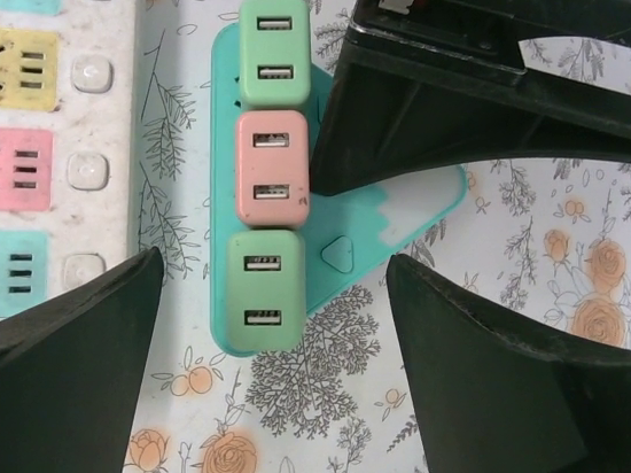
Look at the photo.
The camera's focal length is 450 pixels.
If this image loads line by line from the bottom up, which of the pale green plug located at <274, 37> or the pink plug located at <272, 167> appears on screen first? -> the pink plug
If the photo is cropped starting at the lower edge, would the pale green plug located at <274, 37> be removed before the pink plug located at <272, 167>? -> no
